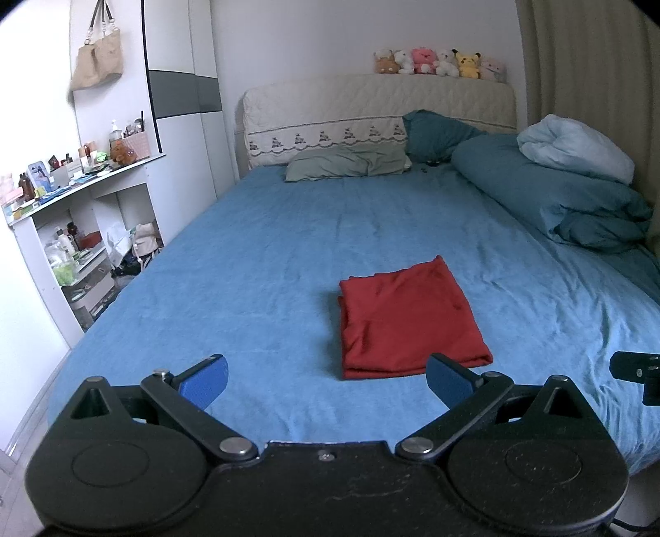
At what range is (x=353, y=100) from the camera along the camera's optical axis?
5.501 feet

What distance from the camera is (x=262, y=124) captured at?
5.819ft

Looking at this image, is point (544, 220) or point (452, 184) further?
point (452, 184)

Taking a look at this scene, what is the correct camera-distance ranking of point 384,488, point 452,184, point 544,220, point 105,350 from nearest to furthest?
point 384,488 < point 105,350 < point 544,220 < point 452,184

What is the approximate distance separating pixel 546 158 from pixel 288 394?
3.374ft

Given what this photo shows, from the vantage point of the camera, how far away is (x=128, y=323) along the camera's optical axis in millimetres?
595

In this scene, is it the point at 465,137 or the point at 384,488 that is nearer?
the point at 384,488

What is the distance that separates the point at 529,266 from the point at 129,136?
1.468 metres

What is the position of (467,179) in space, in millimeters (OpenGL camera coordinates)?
(652, 504, -1270)

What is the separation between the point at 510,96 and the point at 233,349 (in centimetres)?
224.9

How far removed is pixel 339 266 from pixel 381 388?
37.1cm

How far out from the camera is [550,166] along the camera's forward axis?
75.9 cm

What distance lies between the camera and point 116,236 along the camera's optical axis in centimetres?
124.1

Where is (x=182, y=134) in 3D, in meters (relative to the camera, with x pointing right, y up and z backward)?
(-0.738, 0.781, -1.308)

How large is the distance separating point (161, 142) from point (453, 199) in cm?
126.9

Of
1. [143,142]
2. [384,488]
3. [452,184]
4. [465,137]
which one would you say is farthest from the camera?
[465,137]

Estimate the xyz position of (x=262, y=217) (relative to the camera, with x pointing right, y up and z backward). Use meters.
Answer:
(-0.236, 0.255, -1.088)

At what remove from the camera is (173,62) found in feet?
3.646

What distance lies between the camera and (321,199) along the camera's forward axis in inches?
48.27

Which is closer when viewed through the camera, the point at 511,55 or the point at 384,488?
the point at 384,488

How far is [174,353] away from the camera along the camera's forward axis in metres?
0.510

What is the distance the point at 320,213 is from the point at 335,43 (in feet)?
4.657

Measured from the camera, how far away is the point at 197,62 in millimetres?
1353
